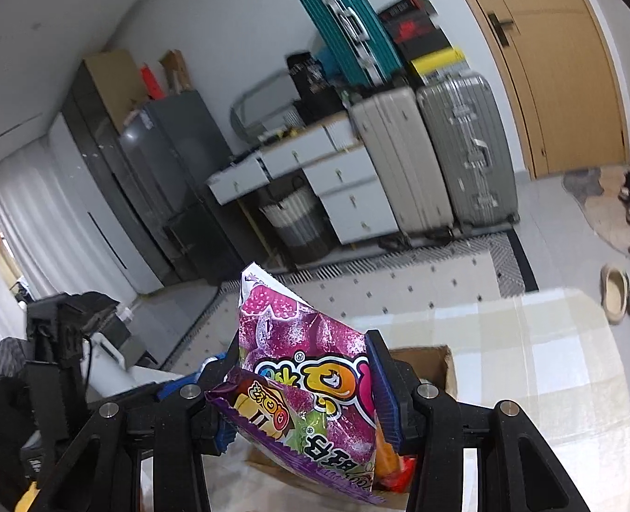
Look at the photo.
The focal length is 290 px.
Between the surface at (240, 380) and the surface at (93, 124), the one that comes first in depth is the surface at (240, 380).
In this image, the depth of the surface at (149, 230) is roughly 2.72m.
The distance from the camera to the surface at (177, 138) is 1.92m.
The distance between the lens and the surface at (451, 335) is 0.41m.
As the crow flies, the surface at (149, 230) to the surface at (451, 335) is 3.09m.
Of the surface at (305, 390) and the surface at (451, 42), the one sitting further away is the surface at (451, 42).
